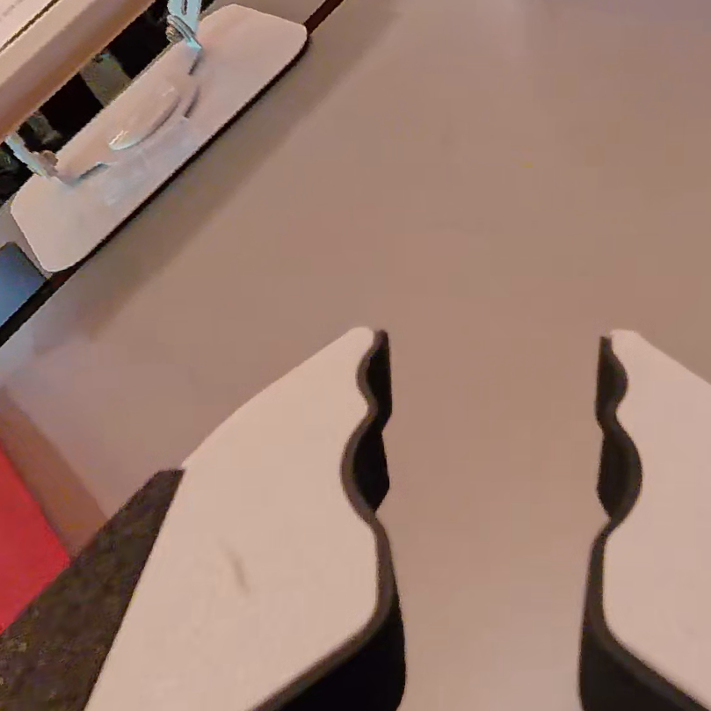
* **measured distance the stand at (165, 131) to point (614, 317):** 37.0 cm
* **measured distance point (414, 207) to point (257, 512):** 25.4 cm
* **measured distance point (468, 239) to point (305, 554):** 22.8 cm
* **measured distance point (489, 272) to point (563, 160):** 6.0 cm
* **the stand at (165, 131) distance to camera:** 50.7 cm
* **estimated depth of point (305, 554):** 8.1 cm
